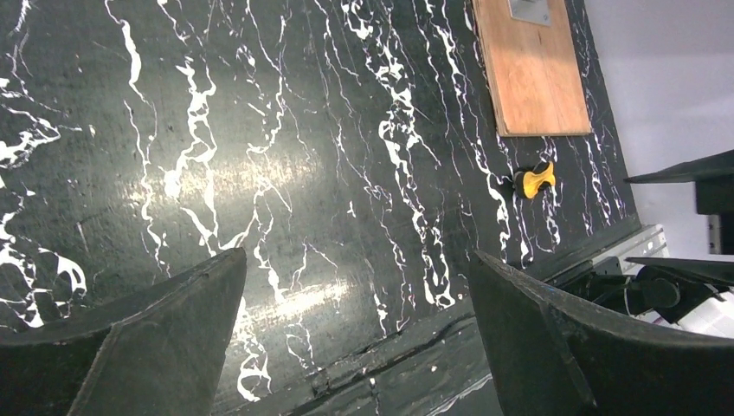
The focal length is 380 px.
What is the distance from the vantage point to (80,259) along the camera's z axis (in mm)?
253

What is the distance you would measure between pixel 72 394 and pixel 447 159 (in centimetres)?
42.6

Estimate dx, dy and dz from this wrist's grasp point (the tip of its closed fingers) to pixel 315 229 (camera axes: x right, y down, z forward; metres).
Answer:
(-0.039, -0.001, 0.198)

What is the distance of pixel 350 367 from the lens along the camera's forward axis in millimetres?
353

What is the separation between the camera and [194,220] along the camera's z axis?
0.965ft

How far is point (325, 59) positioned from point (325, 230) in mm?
173

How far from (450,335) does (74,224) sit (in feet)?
1.201

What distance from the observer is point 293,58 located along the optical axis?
0.357 metres

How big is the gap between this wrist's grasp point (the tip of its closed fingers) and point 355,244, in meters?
0.219

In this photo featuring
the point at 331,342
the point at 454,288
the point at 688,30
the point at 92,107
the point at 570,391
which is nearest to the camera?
the point at 570,391

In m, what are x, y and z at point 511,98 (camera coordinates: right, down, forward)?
(0.207, -0.154, 0.509)

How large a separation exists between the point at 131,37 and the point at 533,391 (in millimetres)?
344

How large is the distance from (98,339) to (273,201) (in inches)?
10.56

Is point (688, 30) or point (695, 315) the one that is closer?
point (695, 315)

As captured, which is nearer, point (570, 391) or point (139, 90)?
point (570, 391)

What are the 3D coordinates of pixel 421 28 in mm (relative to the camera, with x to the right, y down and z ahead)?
(74, -223, 453)

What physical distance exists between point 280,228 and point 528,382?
26.3 centimetres

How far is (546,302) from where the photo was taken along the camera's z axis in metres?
0.089

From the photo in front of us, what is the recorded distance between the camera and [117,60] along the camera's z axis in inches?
10.98

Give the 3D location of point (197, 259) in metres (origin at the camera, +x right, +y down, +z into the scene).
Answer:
(-0.127, 0.038, 0.292)

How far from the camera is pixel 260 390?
1.000 feet

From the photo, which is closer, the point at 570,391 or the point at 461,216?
the point at 570,391

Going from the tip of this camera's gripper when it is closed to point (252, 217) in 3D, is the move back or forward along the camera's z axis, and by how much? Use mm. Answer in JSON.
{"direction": "forward", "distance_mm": 169}

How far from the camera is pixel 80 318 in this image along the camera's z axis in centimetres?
7.6

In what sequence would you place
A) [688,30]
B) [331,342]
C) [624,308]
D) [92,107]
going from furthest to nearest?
[688,30]
[624,308]
[331,342]
[92,107]

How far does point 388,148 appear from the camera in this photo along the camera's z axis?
0.404m

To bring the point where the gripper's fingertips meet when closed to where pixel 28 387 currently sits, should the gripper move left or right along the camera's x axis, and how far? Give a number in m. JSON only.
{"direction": "left", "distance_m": 0.047}
